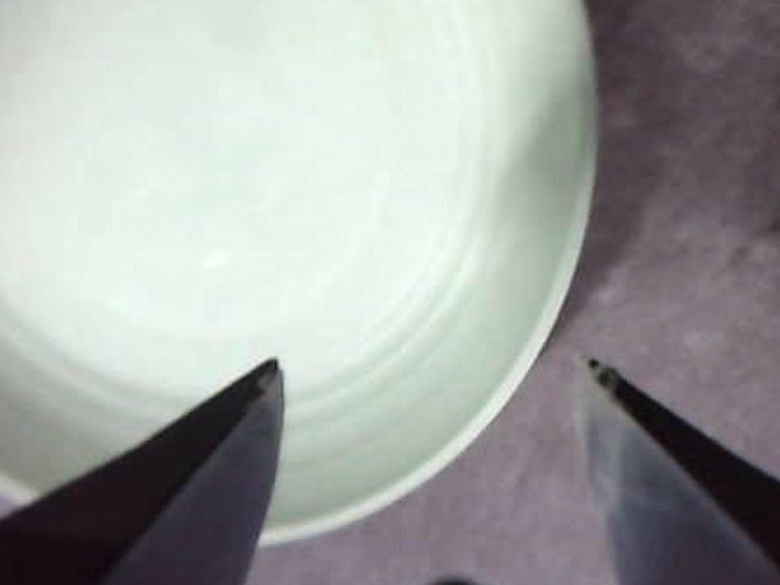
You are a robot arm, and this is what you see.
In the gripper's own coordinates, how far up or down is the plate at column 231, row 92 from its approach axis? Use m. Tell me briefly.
I'd say 0.034m up.

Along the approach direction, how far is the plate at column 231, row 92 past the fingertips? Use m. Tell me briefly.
0.073m forward.

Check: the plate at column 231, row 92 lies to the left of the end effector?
Yes.

